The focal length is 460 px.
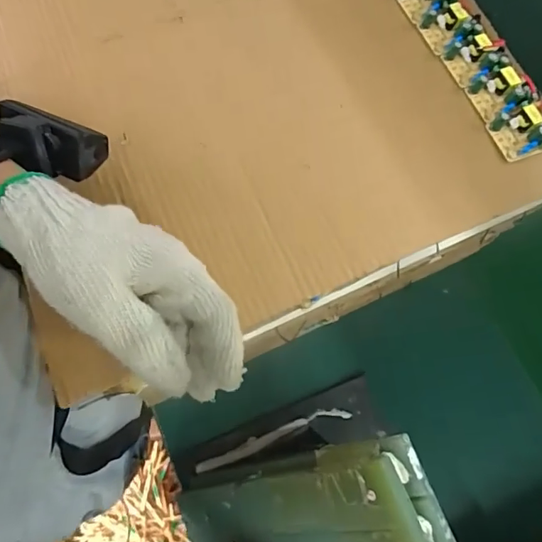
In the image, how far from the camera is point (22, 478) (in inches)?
10.62

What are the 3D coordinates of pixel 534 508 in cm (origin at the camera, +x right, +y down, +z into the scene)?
(26.5, 23.3, 52.2)

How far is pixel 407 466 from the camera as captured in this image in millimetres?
319

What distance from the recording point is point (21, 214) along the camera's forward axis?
224 millimetres

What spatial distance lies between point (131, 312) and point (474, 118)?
0.969 ft

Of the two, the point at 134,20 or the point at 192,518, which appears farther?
the point at 192,518

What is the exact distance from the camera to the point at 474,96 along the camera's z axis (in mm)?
356

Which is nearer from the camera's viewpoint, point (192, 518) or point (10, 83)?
point (10, 83)

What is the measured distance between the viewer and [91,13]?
35.5 centimetres

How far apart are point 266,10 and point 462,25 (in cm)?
16.1

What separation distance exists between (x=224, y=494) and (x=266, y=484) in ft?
0.191

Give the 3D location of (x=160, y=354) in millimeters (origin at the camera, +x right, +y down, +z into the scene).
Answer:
(-53, 37, 225)

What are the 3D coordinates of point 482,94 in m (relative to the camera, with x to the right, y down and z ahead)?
(0.165, -0.141, 0.356)

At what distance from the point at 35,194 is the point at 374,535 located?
0.293m

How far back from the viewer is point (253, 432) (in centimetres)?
50.2

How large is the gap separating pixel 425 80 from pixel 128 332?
0.295 meters

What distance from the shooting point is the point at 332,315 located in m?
0.502

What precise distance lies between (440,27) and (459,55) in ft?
0.100

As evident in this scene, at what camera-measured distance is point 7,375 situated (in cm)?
27.1

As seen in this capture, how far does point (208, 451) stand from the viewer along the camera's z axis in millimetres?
497
